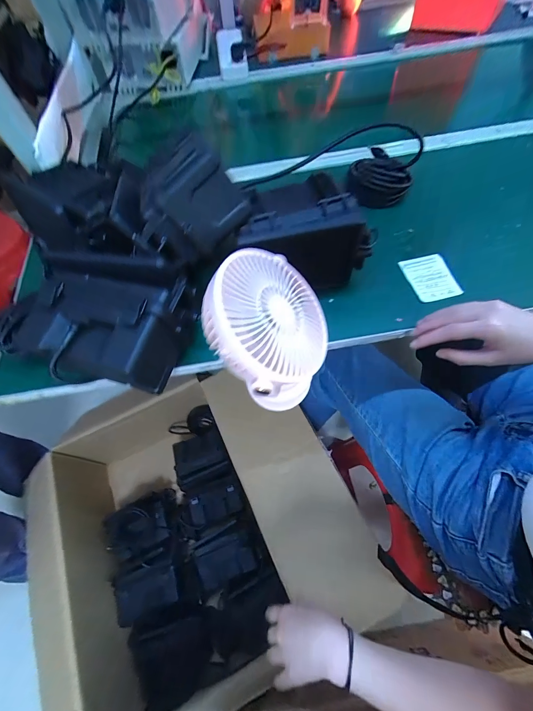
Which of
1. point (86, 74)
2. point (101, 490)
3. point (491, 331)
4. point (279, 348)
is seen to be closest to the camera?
point (279, 348)

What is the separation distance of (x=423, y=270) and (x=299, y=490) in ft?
1.798

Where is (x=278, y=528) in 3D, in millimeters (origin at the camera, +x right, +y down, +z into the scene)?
(28, 398, 679)

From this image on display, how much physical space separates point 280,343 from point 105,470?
3.226 ft

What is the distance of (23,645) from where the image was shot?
0.992 meters

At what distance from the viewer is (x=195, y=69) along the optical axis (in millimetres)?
916

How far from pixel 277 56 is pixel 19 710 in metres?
2.070

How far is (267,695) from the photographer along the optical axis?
1.870ft

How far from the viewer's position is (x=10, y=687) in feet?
3.051

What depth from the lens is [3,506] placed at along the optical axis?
854mm

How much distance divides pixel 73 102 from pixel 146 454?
1.005 meters

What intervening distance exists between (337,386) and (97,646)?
0.839 meters

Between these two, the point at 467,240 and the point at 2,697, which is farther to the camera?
the point at 2,697

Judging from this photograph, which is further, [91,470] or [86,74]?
[91,470]

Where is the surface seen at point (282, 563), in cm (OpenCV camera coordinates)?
(3.5, 44.9, 63.9)

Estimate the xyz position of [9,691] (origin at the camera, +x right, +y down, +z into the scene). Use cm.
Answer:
(-80.1, 104.5, 92.1)

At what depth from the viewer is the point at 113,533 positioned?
2.736 ft

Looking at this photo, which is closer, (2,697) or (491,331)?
(491,331)

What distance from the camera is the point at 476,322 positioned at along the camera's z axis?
0.345 metres

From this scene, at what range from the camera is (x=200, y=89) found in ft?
2.552

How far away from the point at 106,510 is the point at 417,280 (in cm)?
101.0

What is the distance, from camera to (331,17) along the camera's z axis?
29.67 inches

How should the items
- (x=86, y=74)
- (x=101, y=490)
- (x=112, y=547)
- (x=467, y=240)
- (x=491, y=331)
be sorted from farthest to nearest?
(x=101, y=490)
(x=112, y=547)
(x=86, y=74)
(x=467, y=240)
(x=491, y=331)
